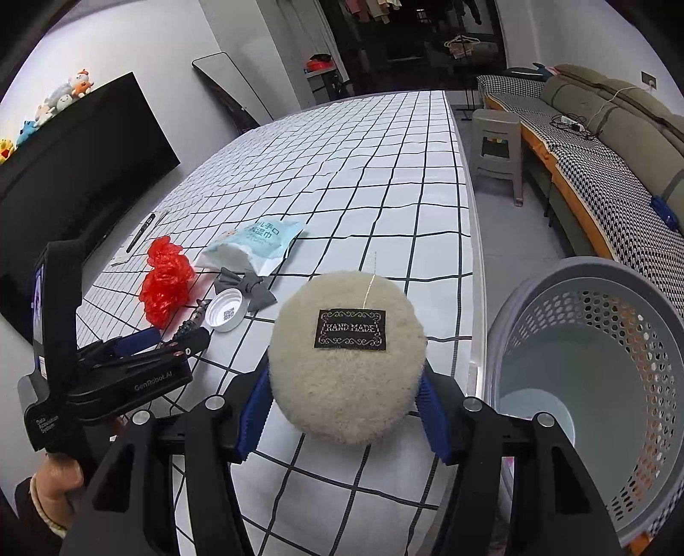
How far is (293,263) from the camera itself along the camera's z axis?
0.768 feet

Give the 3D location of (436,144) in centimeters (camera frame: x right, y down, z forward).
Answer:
(13.8, -21.9, 32.8)

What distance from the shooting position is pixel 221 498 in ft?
0.132

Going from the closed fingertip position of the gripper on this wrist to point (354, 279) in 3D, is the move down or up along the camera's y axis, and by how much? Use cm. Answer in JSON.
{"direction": "up", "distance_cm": 4.2}

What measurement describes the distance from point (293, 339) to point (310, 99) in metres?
2.683

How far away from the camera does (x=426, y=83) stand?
8.144ft

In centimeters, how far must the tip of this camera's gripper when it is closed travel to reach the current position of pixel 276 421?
6.2

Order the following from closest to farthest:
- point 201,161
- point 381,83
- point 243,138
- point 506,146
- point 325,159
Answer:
point 325,159 < point 243,138 < point 506,146 < point 201,161 < point 381,83

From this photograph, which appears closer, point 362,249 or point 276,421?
point 276,421

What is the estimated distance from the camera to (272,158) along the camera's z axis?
48.2 cm

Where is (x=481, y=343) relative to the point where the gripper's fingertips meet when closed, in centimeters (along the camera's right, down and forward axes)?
(8.0, -0.7, 0.8)

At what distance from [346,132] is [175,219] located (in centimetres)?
39.8

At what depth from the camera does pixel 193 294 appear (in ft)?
0.835

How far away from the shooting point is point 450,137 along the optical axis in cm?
33.6

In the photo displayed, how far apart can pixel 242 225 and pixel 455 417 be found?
326 mm

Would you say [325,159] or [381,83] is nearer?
[325,159]

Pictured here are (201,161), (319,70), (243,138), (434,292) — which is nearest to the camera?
(434,292)

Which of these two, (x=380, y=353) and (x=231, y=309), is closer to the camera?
(x=380, y=353)

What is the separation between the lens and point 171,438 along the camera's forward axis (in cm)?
5.8

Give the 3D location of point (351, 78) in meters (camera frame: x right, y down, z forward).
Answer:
(0.109, -2.845, 2.644)

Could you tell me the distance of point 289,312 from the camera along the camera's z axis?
0.104 m

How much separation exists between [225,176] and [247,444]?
60.4cm

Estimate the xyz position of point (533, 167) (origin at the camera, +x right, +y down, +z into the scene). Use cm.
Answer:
(109.6, -72.2, 109.1)

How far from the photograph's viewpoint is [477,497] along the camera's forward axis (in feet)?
0.132

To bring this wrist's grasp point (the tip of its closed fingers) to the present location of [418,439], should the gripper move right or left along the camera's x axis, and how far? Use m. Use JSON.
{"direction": "right", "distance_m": 0.037}

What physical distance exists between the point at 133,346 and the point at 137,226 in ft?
4.874

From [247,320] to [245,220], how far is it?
17.5cm
